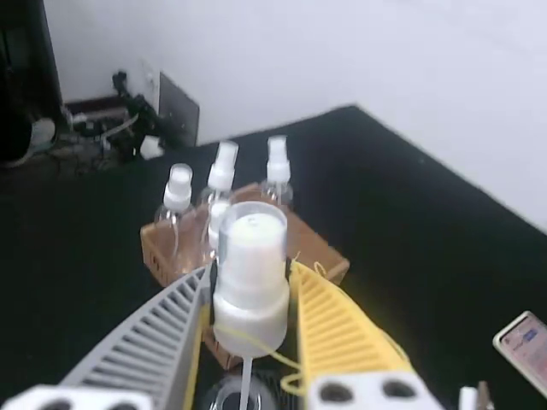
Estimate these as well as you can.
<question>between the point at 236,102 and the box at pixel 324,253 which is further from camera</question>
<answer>the point at 236,102</answer>
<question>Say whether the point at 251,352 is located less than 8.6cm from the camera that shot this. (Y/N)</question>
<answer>N</answer>
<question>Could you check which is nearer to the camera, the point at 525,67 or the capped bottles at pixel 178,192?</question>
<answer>the capped bottles at pixel 178,192</answer>
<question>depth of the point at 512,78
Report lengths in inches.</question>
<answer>21.5in</answer>
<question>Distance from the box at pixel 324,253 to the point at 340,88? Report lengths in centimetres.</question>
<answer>46.5cm</answer>
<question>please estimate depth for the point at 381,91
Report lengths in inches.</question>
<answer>28.0in</answer>
